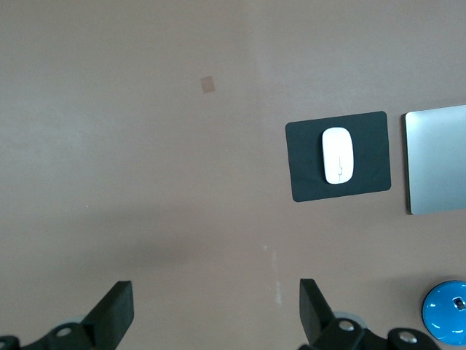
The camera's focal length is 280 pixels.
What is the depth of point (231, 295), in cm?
60.7
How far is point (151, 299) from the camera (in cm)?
60.4
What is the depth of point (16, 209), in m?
0.572
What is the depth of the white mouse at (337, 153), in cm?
57.0
